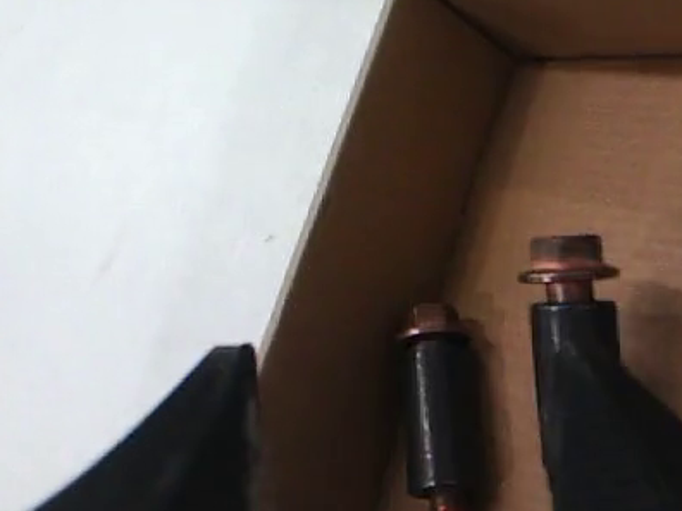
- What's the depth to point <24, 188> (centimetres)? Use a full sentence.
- Seen from the camera, point <24, 188> lies at a depth of 45.5cm.
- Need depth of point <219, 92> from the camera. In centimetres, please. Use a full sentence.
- The camera sees point <219, 92> at a depth of 35.2cm.
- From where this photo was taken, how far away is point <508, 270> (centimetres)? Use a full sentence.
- In camera coordinates, point <508, 270> has a depth of 21.9cm.
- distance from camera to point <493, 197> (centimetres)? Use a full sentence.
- Along the camera's viewing axis, point <493, 197> is 22.9cm out.
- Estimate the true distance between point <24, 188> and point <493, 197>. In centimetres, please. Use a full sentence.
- Going straight from point <24, 188> to point <493, 197> covers 30.6cm.
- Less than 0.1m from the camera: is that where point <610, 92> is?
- No.
